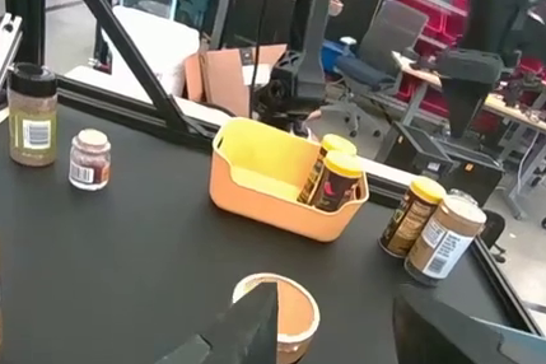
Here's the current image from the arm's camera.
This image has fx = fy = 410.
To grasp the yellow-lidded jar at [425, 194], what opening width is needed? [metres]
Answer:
0.042 metres.
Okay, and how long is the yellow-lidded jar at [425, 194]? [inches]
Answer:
4.6 inches.
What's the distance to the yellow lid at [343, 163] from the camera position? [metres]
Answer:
0.508 metres.
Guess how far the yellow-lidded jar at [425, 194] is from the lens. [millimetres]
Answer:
536 millimetres.
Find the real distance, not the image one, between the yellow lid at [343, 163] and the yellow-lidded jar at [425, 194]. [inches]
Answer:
4.7 inches.
